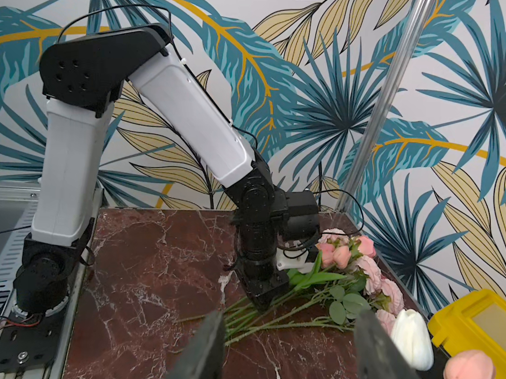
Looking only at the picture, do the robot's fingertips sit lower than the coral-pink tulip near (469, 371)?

no

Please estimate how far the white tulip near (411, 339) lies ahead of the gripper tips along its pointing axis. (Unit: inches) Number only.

4.0

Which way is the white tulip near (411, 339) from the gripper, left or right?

right

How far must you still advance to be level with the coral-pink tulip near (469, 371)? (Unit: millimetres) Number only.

84

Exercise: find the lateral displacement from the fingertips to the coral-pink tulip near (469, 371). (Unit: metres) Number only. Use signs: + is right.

0.143

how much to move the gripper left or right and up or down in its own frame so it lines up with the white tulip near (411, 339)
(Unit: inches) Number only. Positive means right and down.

4.0, 6.2

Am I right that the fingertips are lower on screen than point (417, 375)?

no

